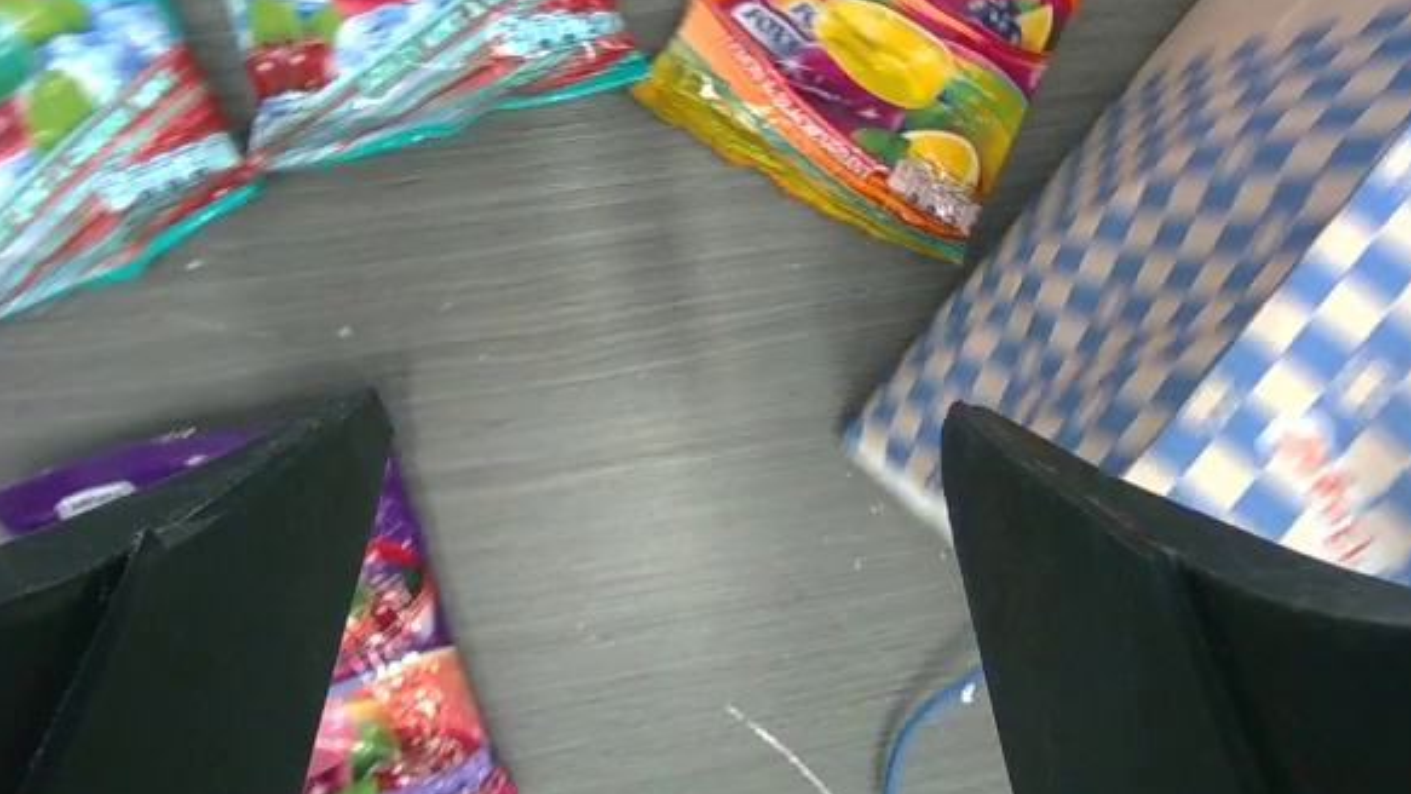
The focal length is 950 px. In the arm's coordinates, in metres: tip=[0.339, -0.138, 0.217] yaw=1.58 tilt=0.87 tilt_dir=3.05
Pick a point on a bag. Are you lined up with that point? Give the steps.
Bag: pixel (1208, 313)
Where the gripper would land if it went straight down: (593, 345)
Offset right in the picture: about 0.135 m
Offset up in the picture: about 0.016 m
Picture right, in the arm's axes = (cos(yaw), sin(yaw)) = (cos(1.58), sin(1.58)) = (-0.009, 1.000)
Picture up, in the arm's axes = (-sin(yaw), cos(yaw)) = (-1.000, -0.009)
Move = offset right * picture right + offset up * picture up = 0.135 * (-0.009, 1.000) + 0.016 * (-1.000, -0.009) = (-0.017, 0.135) m
Target = tip + move = (0.339, -0.138) + (-0.017, 0.135) = (0.322, -0.003) m
Distance to move = sqrt((-0.017)^2 + 0.135^2) = 0.136 m
Lined up (within 0.02 m)? 0.136 >= 0.02, so no
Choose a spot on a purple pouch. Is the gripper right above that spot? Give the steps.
Purple pouch: pixel (400, 751)
Where the gripper would land if it went straight down: (593, 345)
Offset right in the picture: about -0.065 m
Offset up in the picture: about -0.140 m
Picture right, in the arm's axes = (cos(yaw), sin(yaw)) = (cos(1.58), sin(1.58)) = (-0.009, 1.000)
Picture up, in the arm's axes = (-sin(yaw), cos(yaw)) = (-1.000, -0.009)
Move = offset right * picture right + offset up * picture up = -0.065 * (-0.009, 1.000) + (-0.140) * (-1.000, -0.009) = (0.141, -0.064) m
Target = tip + move = (0.339, -0.138) + (0.141, -0.064) = (0.480, -0.202) m
Distance to move = sqrt(0.141^2 + (-0.064)^2) = 0.155 m
Lined up (within 0.02 m)? 0.155 >= 0.02, so no
